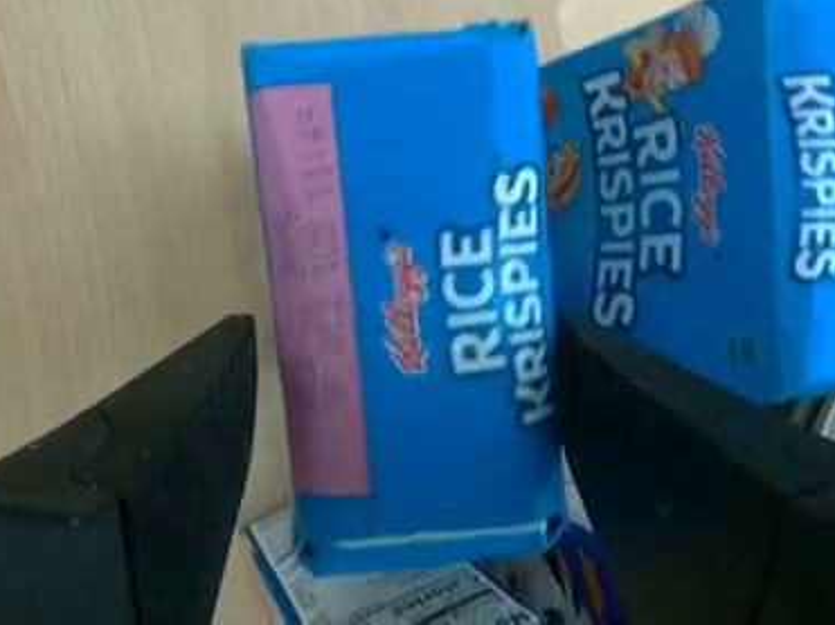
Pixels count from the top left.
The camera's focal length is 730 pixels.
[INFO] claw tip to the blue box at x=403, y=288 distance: 1.7cm
